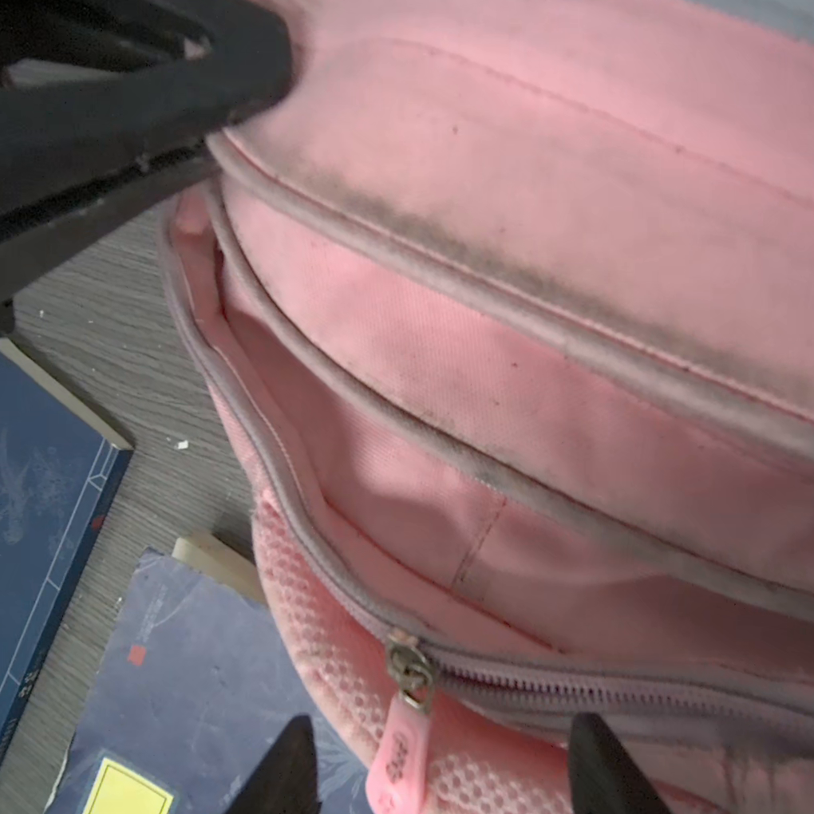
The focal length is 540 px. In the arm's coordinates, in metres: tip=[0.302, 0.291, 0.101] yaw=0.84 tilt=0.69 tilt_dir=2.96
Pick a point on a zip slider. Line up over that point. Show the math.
Zip slider: pixel (397, 771)
Where the gripper would land: (493, 690)
Gap right in the picture ≈ -0.017 m
Gap up in the picture ≈ -0.014 m
Picture right, in the arm's axes = (cos(yaw), sin(yaw)) = (cos(0.84), sin(0.84)) = (0.667, 0.745)
Picture up, in the arm's axes = (-sin(yaw), cos(yaw)) = (-0.745, 0.667)
Move = gap right × picture right + gap up × picture up = -0.017 × (0.667, 0.745) + (-0.014) × (-0.745, 0.667) = (-0.001, -0.022) m
New position = tip + move = (0.302, 0.291) + (-0.001, -0.022) = (0.301, 0.269) m
Length of the move = √((-0.001)² + (-0.022)²) = 0.022 m
Lined up to begin with (within 0.02 m)? 0.022 ≥ 0.02, so no
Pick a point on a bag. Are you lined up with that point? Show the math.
Bag: pixel (706, 288)
Where the gripper would land: (493, 690)
Gap right in the picture ≈ 0.045 m
Gap up in the picture ≈ 0.073 m
Picture right, in the arm's axes = (cos(yaw), sin(yaw)) = (cos(0.84), sin(0.84)) = (0.667, 0.745)
Picture up, in the arm's axes = (-sin(yaw), cos(yaw)) = (-0.745, 0.667)
Move = gap right × picture right + gap up × picture up = 0.045 × (0.667, 0.745) + 0.073 × (-0.745, 0.667) = (-0.024, 0.082) m
New position = tip + move = (0.302, 0.291) + (-0.024, 0.082) = (0.278, 0.373) m
Length of the move = √((-0.024)² + 0.082²) = 0.085 m
Lined up (within 0.02 m)? 0.085 ≥ 0.02, so no
